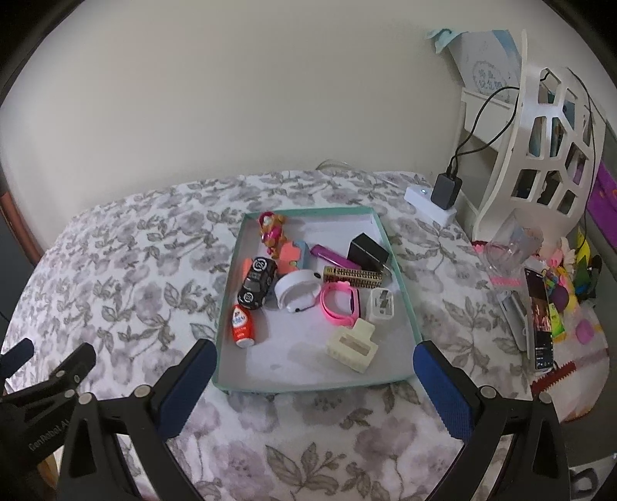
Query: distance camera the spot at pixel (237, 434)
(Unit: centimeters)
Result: ~20.2 centimeters.
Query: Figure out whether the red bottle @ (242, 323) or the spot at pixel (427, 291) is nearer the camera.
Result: The red bottle @ (242, 323).
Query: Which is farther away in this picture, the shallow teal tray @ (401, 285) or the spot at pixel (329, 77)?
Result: The spot at pixel (329, 77).
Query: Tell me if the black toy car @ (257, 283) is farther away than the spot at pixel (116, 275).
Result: No.
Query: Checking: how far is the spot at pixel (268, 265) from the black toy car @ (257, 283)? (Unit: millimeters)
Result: ~30 millimeters.
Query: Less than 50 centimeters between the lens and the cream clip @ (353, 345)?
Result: Yes.
